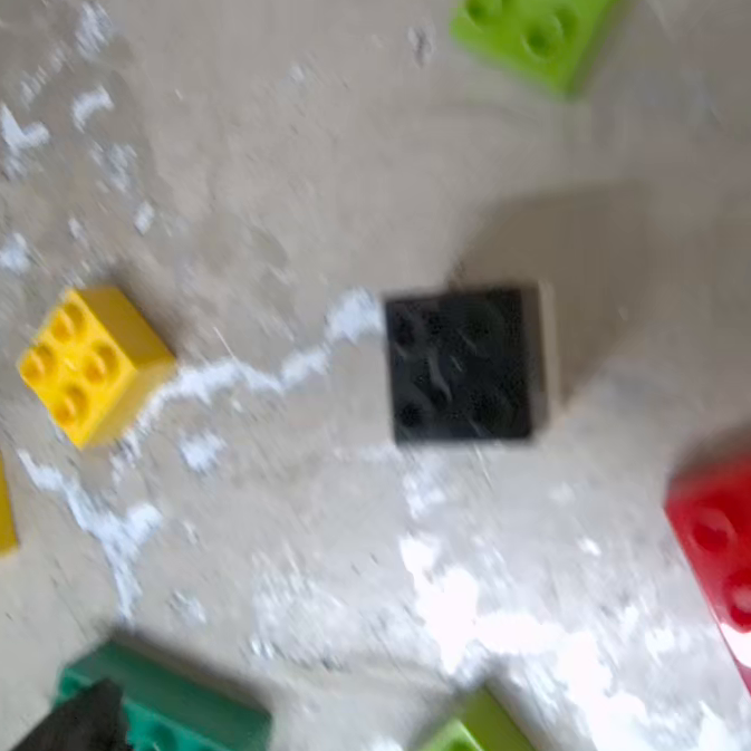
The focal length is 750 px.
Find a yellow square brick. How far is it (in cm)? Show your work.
Pixel: (99, 359)
Endpoints: (45, 403), (145, 321)
Apparent size = sqrt((145 - 45)**2 + (403 - 321)**2) = 129 px
Real size ~ 3.7 cm
Distance = focal length * real size / apparent size = 750 * 3.7 / 129 = 21.5 cm
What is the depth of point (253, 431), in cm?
22.3
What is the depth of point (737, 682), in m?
0.180
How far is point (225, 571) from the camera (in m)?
0.229
